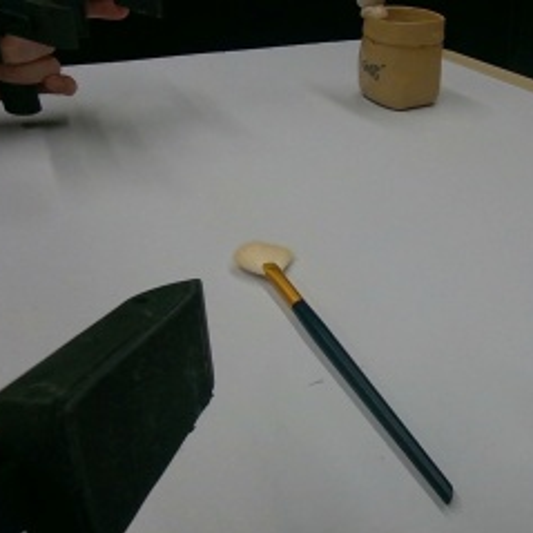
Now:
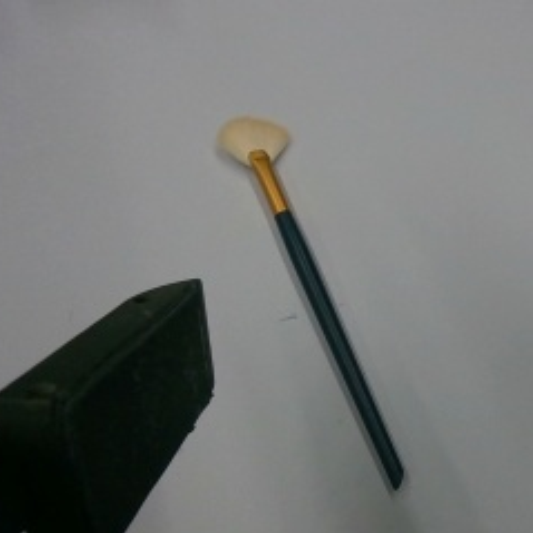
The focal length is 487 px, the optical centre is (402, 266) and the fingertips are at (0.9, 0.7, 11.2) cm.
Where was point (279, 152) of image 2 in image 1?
[287, 264]
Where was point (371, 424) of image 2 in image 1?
[413, 454]
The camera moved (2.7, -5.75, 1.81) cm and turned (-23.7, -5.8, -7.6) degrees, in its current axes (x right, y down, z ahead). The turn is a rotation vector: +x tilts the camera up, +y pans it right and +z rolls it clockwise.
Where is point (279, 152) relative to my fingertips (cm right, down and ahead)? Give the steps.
Match in image 1: (287, 264)
Lens distortion: small
With the camera's turn undone = (287, 264) rotated by (23.7, 5.8, 7.6) degrees = (345, 39)
Parallax in y = 39 - 152 = -113 px
Pixels from centre = 39 - 266 = -227 px
Depth = (focal length * move down - pixels from centre * move ahead) / parallax = (487 * (-5.75) - (-227) * 1.81) / (-113) = (-2800.25 - (-410.87)) / (-113) = -2389.38 / (-113) = 21.1 cm
Right of the camera = (x - centre x) * depth / focal length = (279 - 402) * 21.1 / 487 = -5.3 cm
Down from the camera = (y - centre y) * depth / focal length = (152 - 266) * 21.1 / 487 = -4.9 cm
Offset = (right, down, depth) - fingertips = (-5.3, -4.9, 21.1) - (0.9, 0.7, 11.2) = (-6.2, -5.6, 9.9) cm
Is that point where the fingertips would close? no
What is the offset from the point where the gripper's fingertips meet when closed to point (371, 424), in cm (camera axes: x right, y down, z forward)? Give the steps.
Match in image 1: (413, 454)
Lens distortion: small
With the camera's turn undone = (413, 454) rotated by (23.7, 5.8, 7.6) degrees = (450, 248)
Parallax in y = 248 - 424 = -176 px
Pixels from centre = 248 - 266 = -18 px
Depth = (focal length * move down - pixels from centre * move ahead) / parallax = (487 * (-5.75) - (-18) * 1.81) / (-176) = (-2800.25 - (-32.58)) / (-176) = -2767.67 / (-176) = 15.7 cm
Right of the camera = (x - centre x) * depth / focal length = (371 - 402) * 15.7 / 487 = -1.0 cm
Down from the camera = (y - centre y) * depth / focal length = (424 - 266) * 15.7 / 487 = 5.1 cm
Offset = (right, down, depth) - fingertips = (-1.0, 5.1, 15.7) - (0.9, 0.7, 11.2) = (-1.9, 4.4, 4.5) cm
Is that point where the fingertips would close? no
